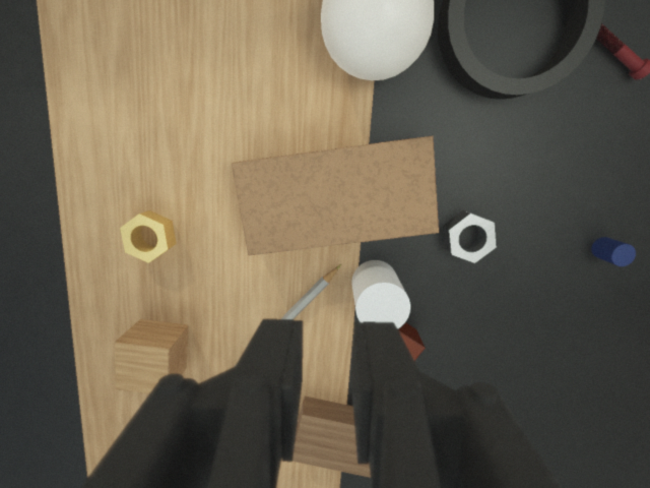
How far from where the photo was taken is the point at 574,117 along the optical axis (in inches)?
10.86

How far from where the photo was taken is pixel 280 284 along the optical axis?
1.014 ft

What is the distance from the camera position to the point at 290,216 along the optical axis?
0.871 ft

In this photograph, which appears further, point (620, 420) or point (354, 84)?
point (620, 420)

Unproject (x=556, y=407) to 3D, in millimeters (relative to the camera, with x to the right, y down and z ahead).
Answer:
(199, 140, 333)

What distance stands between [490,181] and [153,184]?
9.90 inches

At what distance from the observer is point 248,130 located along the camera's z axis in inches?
11.06

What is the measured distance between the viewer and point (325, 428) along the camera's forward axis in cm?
31.3

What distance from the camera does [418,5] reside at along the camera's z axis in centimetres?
20.6

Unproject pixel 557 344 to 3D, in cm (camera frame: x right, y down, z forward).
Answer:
(19.1, 8.2, 31.9)

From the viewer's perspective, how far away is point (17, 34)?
268mm

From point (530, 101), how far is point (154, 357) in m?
0.326

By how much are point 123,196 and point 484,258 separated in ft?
0.925

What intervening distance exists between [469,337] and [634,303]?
0.431 ft

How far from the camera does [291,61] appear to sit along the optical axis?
0.884 ft

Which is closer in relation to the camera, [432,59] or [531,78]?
[531,78]

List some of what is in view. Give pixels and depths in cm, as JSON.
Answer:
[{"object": "cylinder", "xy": [379, 294], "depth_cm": 25.4}, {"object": "box", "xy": [337, 195], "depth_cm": 26.2}, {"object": "ball", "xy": [376, 35], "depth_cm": 20.8}, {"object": "block", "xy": [149, 354], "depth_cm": 28.1}, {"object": "cap", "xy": [613, 251], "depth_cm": 27.6}, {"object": "nut", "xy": [480, 243], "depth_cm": 28.9}]

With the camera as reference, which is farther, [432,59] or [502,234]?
[502,234]
